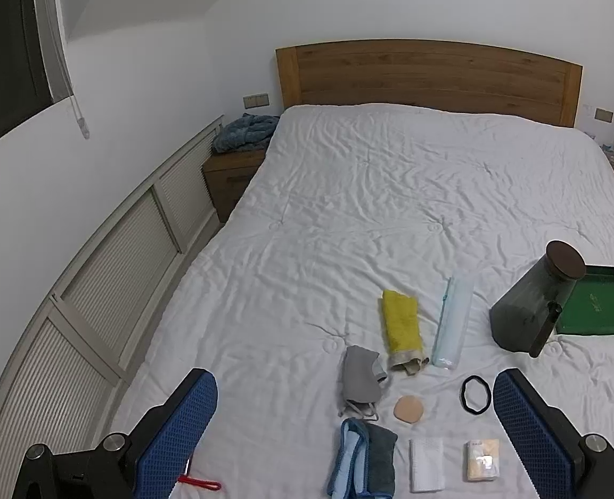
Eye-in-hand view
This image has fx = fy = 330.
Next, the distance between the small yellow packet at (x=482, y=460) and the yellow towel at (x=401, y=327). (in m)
about 0.291 meters
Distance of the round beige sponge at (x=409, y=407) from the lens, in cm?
about 50.7 centimeters
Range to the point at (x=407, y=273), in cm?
about 76.8 centimeters
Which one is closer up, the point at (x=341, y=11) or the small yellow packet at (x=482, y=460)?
the small yellow packet at (x=482, y=460)
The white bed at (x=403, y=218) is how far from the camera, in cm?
about 95.4 centimeters
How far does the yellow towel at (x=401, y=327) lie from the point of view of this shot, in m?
about 0.594 meters
